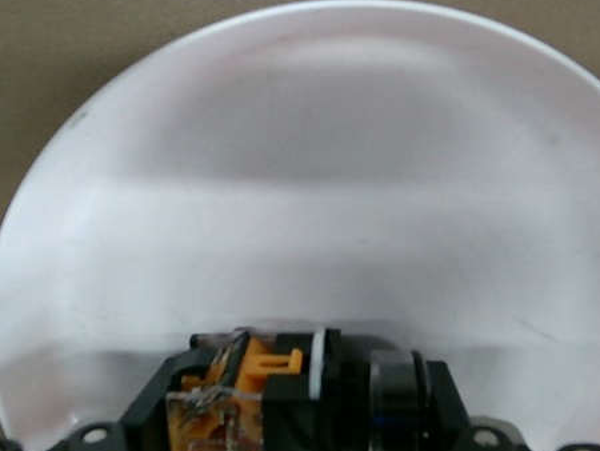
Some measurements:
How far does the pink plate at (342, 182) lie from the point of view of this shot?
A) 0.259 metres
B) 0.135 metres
B)

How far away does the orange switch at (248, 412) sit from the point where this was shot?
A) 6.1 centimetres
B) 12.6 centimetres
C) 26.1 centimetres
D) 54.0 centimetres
B)

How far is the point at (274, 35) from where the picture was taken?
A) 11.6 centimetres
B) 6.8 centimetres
A)

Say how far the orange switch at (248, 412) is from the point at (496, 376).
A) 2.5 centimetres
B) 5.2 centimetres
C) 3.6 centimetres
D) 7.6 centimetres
D)

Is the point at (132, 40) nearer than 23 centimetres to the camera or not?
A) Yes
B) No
A)

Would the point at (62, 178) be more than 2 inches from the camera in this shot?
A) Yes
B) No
A)

